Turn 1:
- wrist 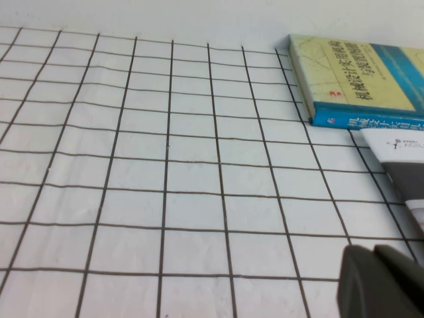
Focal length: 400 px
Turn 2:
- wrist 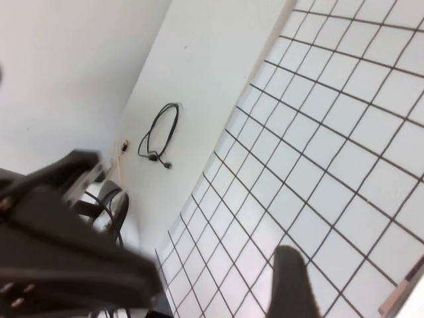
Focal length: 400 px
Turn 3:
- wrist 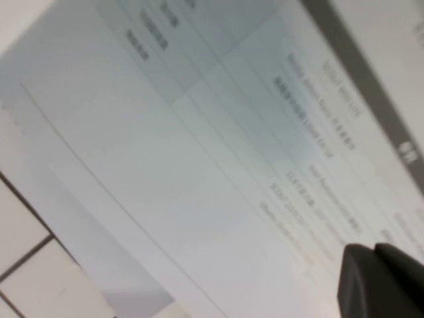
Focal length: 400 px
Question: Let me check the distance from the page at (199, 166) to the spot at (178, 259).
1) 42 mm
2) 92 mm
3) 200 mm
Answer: 1

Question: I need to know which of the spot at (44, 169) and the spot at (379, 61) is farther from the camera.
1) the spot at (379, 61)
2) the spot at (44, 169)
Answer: 2

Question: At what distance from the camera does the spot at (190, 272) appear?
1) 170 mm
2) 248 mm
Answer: 1

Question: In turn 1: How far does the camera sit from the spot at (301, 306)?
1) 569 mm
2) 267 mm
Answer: 2

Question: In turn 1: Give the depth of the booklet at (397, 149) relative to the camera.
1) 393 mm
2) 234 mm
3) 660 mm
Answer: 1

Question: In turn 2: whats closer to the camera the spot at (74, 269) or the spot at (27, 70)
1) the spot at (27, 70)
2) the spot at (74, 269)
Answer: 2

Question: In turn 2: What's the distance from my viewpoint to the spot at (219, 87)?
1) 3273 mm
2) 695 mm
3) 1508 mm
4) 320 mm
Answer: 2

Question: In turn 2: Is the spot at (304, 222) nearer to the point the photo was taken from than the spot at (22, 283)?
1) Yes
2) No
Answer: 2

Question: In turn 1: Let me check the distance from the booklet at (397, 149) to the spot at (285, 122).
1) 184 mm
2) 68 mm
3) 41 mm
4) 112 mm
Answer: 4

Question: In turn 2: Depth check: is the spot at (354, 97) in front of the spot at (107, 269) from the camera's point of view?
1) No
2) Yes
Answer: 1

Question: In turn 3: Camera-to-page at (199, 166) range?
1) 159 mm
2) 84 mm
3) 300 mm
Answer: 1

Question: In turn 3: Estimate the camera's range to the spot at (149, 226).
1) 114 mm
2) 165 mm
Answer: 2

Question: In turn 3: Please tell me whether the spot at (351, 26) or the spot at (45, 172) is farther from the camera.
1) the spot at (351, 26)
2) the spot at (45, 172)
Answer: 2

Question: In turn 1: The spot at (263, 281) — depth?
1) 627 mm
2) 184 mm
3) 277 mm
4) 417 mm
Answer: 3

